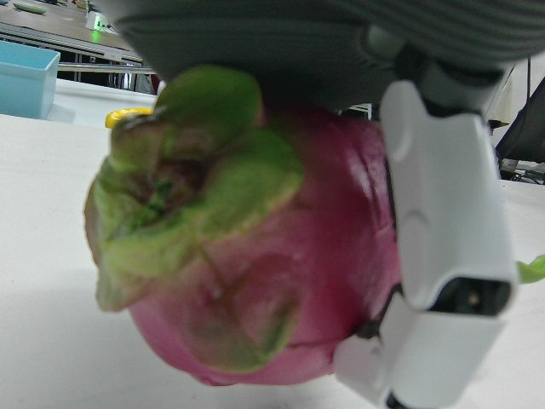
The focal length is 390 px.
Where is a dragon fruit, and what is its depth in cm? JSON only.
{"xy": [239, 223], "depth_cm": 8.4}
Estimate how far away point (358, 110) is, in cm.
12.8
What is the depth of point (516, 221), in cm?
58.4
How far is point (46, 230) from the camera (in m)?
0.27
